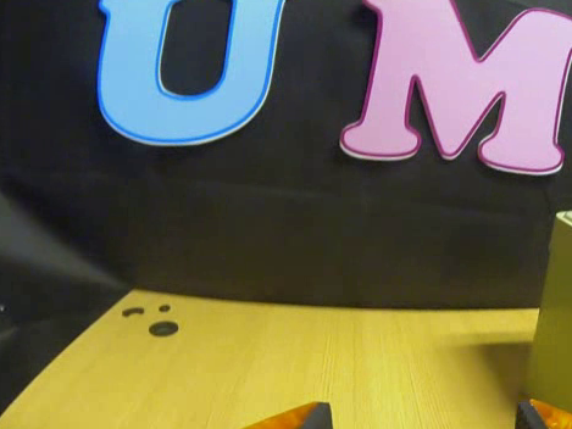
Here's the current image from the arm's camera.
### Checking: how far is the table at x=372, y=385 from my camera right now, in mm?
The table at x=372, y=385 sits about 483 millimeters away.

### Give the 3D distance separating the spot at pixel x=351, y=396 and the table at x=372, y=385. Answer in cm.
I'd say 3.9 centimeters.

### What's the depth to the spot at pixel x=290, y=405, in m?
The spot at pixel x=290, y=405 sits about 0.453 meters away.

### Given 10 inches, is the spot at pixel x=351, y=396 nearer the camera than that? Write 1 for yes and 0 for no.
0

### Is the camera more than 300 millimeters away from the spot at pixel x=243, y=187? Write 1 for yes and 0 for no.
1

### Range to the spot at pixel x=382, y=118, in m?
0.532 meters, roughly.

